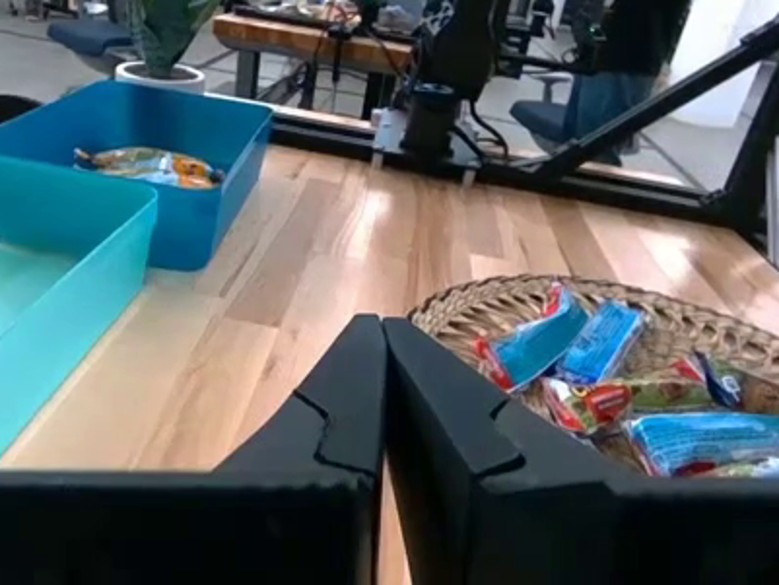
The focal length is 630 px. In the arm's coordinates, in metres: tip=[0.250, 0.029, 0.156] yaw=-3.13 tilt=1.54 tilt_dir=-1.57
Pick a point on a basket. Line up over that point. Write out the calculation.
Basket: at (618, 383)
Going straight down, the gripper lands: below the picture
Error right in the picture ≈ 0.173 m
Error up in the picture ≈ 0.209 m
Picture right, in the arm's axes = (cos(yaw), sin(yaw)) = (cos(-3.13), sin(-3.13)) = (-1.000, -0.012)
Picture up, in the arm's axes = (-sin(yaw), cos(yaw)) = (0.012, -1.000)
Move = error right × picture right + error up × picture up = 0.173 × (-1.000, -0.012) + 0.209 × (0.012, -1.000) = (-0.170, -0.211) m
Goal = tip + move = (0.250, 0.029) + (-0.170, -0.211) = (0.080, -0.182) m
Distance to move = √((-0.170)² + (-0.211)²) = 0.271 m
Lined up already (within 0.02 m)? 0.271 ≥ 0.02, so no
